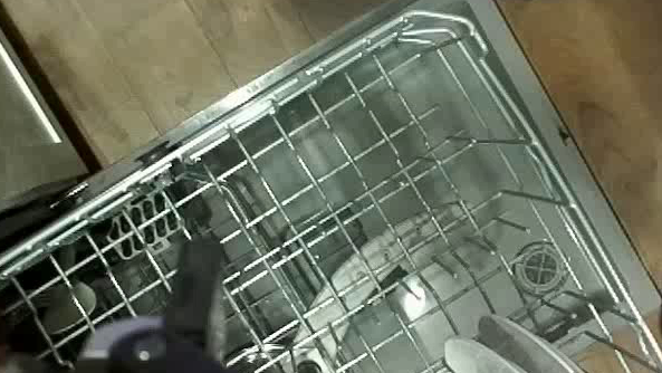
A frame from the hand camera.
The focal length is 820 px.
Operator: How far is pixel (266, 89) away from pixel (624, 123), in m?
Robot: Roughly 0.66 metres.
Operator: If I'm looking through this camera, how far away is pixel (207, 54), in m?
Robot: Roughly 1.37 metres.
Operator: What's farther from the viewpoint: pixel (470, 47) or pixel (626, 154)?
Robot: Pixel (626, 154).
